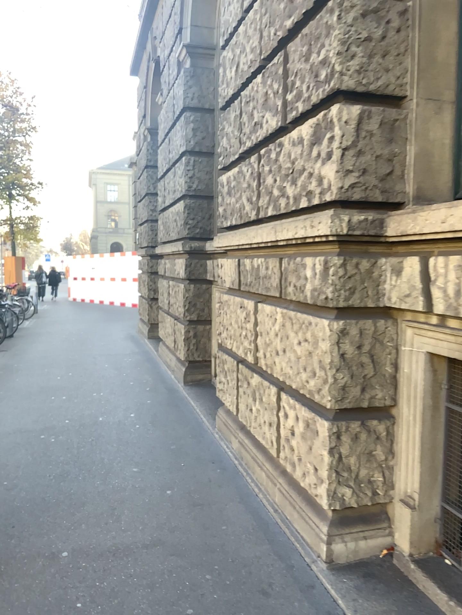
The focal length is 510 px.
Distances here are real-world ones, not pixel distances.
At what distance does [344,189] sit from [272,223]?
756 millimetres

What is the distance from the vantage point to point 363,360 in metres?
2.56

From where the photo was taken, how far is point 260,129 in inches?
134

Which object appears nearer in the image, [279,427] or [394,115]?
[394,115]

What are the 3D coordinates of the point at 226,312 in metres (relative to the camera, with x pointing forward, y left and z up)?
(4.32, 0.03, -0.10)

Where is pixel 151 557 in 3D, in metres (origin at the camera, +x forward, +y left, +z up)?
(2.71, 0.41, -1.36)

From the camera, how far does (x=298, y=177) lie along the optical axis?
275cm

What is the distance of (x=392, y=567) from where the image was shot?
249cm

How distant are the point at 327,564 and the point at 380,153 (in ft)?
6.69

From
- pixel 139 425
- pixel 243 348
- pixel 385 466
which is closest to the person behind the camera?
pixel 385 466

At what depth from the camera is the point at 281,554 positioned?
2.70 meters

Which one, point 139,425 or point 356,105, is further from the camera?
point 139,425

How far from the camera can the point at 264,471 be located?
11.4 ft

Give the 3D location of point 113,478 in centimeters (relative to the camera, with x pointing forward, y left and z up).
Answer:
(369, 84, -128)

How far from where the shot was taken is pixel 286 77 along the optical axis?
9.72ft

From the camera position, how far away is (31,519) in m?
3.12

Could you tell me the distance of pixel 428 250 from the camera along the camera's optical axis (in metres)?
2.30

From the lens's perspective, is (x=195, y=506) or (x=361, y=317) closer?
(x=361, y=317)

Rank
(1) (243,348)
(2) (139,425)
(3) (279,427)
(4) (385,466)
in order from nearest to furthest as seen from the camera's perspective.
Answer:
(4) (385,466), (3) (279,427), (1) (243,348), (2) (139,425)

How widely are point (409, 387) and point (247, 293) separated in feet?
5.04

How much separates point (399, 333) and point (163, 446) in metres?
2.47

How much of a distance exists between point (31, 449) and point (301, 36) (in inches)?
144

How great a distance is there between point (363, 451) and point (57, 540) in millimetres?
1760
